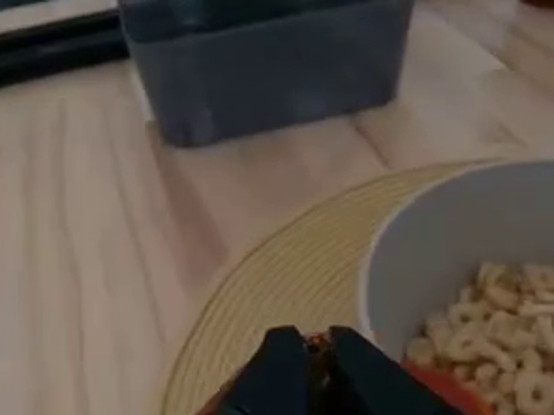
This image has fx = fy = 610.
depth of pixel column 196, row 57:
0.391 metres.
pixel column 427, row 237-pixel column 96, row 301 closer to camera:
Pixel column 427, row 237.
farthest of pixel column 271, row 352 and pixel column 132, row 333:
Pixel column 132, row 333.
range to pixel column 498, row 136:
0.411 metres.
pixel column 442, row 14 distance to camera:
0.568 metres.
